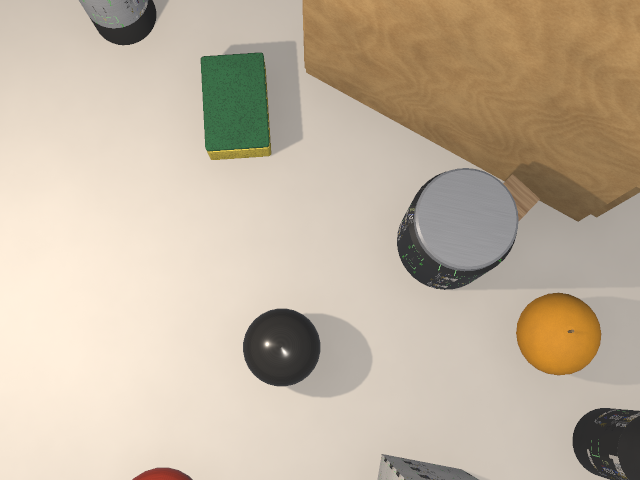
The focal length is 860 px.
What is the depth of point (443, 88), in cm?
67.3
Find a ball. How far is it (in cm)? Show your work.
Location: (281, 347)
Endpoints: (281, 308), (281, 385)
Apparent span = 385 - 308 = 77 px
Actual span ≈ 6.4 cm
Distance = focal length · actual span / apparent span = 860 · 6.4 / 77 = 71.5 cm
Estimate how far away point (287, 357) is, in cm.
70.6
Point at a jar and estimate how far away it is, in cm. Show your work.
Location: (457, 228)
Endpoints: (426, 183), (486, 272)
Apparent span = √((486 - 426)² + (272 - 183)²) = 107 px
Actual span ≈ 8.5 cm
Distance = focal length · actual span / apparent span = 860 · 8.5 / 107 = 68.3 cm
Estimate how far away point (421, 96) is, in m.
0.713
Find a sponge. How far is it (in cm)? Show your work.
Location: (235, 106)
Endpoints: (232, 54), (238, 157)
Apparent span = √((238 - 232)² + (157 - 54)²) = 103 px
Actual span ≈ 9.3 cm
Distance = focal length · actual span / apparent span = 860 · 9.3 / 103 = 77.7 cm
